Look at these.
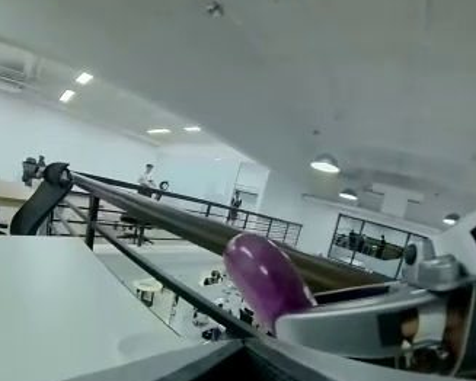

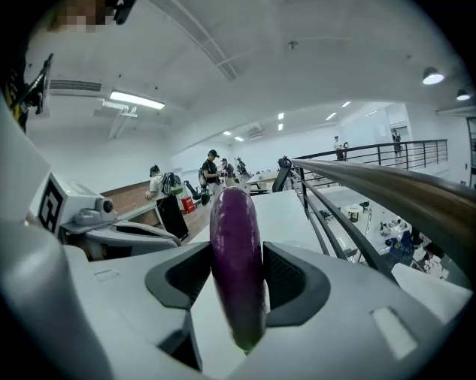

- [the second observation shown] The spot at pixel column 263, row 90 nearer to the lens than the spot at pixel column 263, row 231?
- no
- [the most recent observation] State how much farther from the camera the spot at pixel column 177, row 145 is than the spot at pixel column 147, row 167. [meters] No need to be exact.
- The spot at pixel column 177, row 145 sits 0.5 metres further back.
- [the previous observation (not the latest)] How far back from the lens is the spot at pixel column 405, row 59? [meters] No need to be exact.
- I'd say 2.4 metres.
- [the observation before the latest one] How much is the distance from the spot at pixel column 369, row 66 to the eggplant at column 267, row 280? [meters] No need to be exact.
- That's roughly 3.9 metres.
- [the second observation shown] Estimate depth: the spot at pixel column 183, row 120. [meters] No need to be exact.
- The depth is 3.0 metres.
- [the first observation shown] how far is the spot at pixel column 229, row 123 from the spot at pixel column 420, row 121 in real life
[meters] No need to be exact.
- About 3.5 metres.
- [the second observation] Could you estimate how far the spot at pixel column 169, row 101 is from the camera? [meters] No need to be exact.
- It's 2.3 metres away.
